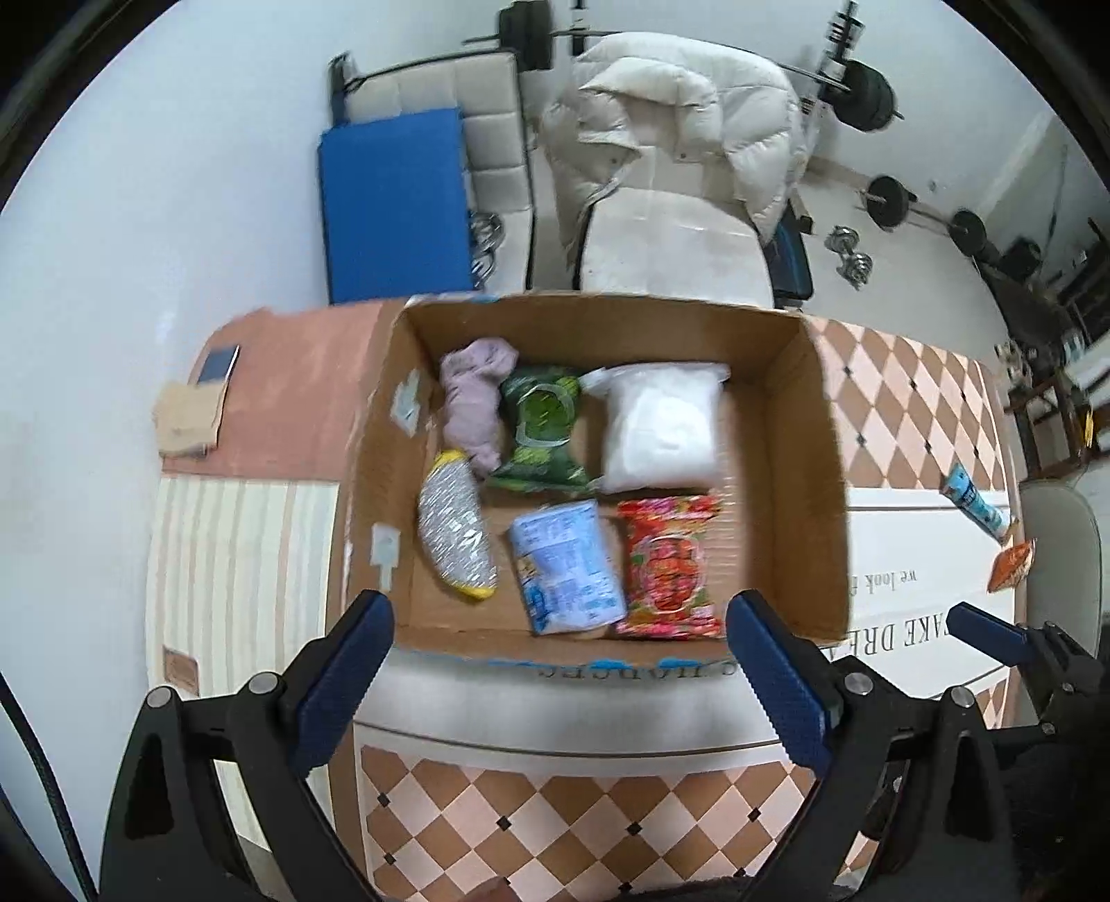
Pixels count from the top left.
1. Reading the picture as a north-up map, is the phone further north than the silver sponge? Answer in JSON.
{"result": "yes"}
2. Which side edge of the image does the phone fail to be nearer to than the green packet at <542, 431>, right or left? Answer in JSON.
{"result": "right"}
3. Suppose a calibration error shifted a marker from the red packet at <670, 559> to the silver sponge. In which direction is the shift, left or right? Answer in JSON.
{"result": "left"}
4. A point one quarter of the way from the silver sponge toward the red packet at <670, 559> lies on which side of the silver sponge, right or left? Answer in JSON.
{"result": "right"}
